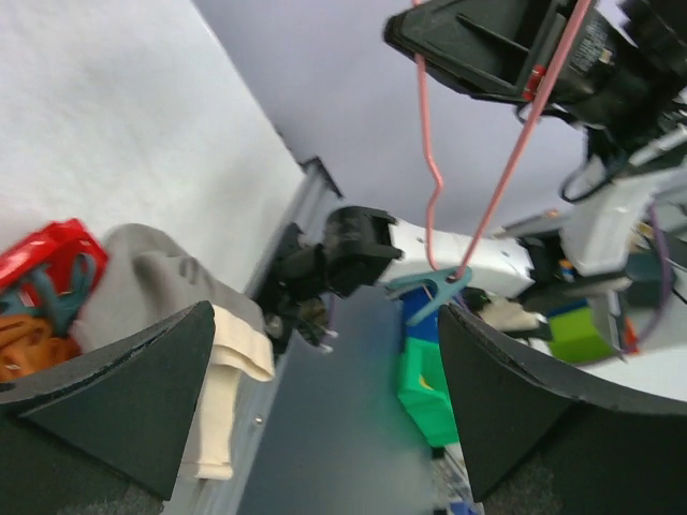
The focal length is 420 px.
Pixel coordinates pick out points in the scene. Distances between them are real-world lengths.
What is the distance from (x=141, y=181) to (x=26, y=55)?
0.124 m

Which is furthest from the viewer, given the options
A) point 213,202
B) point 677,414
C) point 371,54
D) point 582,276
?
point 371,54

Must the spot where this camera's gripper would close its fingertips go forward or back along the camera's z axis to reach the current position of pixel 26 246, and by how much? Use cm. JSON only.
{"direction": "forward", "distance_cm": 6.0}

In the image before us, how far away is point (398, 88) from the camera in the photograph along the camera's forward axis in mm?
667

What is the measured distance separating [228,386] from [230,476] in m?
0.076

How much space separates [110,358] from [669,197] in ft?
2.645

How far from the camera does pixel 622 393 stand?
0.236 feet

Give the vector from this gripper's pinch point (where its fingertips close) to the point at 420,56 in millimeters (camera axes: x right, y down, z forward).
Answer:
(50, -135, 91)

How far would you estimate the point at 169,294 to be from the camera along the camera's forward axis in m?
0.290

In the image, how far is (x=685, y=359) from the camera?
2.082 meters

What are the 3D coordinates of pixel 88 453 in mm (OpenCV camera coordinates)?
(-46, 35, 77)

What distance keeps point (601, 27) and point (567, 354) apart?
8.346 feet

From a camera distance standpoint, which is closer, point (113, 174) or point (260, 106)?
point (113, 174)

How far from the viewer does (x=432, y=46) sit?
0.230 m

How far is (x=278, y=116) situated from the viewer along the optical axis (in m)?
0.718

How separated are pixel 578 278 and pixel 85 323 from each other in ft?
1.695

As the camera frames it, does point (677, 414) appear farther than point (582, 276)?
No

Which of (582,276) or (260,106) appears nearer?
(582,276)

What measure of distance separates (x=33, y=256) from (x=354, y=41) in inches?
22.36

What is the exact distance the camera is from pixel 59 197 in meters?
0.312

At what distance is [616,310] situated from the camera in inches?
24.64

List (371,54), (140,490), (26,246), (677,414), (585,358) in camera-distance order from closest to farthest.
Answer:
1. (677,414)
2. (140,490)
3. (26,246)
4. (371,54)
5. (585,358)

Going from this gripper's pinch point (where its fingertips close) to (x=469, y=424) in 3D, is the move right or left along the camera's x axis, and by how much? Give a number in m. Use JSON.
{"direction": "right", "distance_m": 0.040}

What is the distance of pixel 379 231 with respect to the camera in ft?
1.525

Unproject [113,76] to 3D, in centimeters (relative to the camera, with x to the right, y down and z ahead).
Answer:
(-21.9, -17.9, 40.2)

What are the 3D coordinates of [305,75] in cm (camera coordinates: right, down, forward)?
(-5.7, -29.9, 67.4)

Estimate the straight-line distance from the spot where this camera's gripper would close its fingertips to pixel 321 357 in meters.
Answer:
0.419
